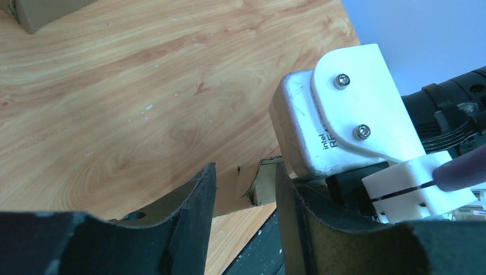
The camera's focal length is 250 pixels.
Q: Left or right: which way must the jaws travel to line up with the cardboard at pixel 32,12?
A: left
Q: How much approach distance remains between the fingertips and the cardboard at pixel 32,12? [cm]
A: 13.8
